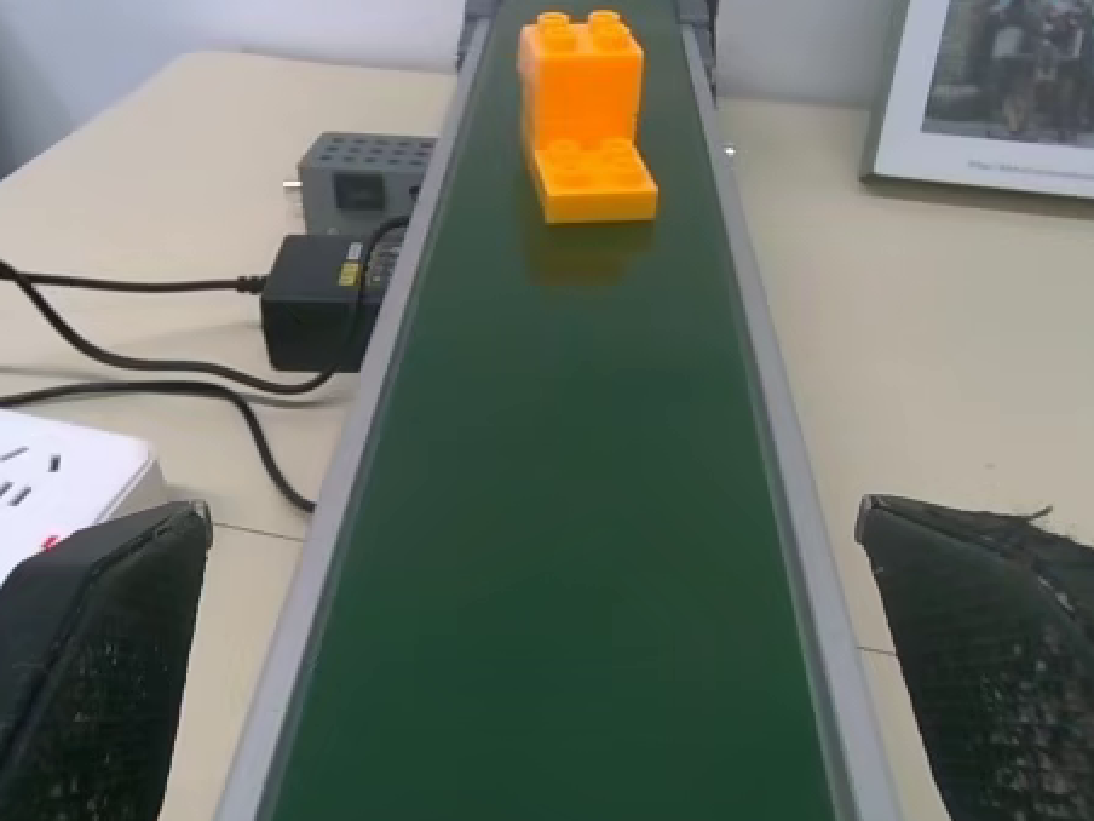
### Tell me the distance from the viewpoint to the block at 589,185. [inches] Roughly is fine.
Approximately 12 in.

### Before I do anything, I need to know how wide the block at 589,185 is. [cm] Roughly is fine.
Approximately 4 cm.

